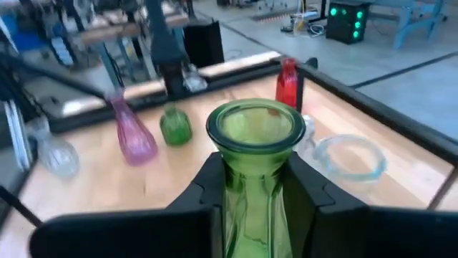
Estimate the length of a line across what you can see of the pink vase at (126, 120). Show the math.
True span ≈ 14.1 cm
Edge pixels: (114, 96), (146, 161)
Span in pixels = √((146 − 114)² + (161 − 96)²) = 72 px
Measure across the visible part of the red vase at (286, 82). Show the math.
True span ≈ 4.9 cm
Edge pixels: (277, 82), (297, 83)
Span in pixels = √((297 − 277)² + (83 − 82)²) = 20 px
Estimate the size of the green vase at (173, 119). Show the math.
True span ≈ 9.0 cm
Edge pixels: (168, 104), (181, 144)
Span in pixels = √((181 − 168)² + (144 − 104)²) = 42 px
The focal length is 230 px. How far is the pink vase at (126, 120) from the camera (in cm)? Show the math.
Distance = focal length × true span ÷ span in pixels = 230 × 14.1 ÷ 72 = 45.0 cm
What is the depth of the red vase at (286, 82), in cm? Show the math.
Distance = focal length × true span ÷ span in pixels = 230 × 4.9 ÷ 20 = 56.4 cm
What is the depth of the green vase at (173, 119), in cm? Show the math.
Distance = focal length × true span ÷ span in pixels = 230 × 9.0 ÷ 42 = 49.3 cm
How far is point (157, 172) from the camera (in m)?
0.441
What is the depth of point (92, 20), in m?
1.745
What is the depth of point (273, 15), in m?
4.958
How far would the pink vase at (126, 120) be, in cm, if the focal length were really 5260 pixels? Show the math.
Distance = focal length × true span ÷ span in pixels = 5260 × 14.1 ÷ 72 = 1030.1 cm
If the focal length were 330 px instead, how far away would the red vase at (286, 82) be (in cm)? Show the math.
Distance = focal length × true span ÷ span in pixels = 330 × 4.9 ÷ 20 = 80.9 cm
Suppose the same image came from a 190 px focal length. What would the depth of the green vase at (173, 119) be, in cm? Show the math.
Distance = focal length × true span ÷ span in pixels = 190 × 9.0 ÷ 42 = 40.7 cm
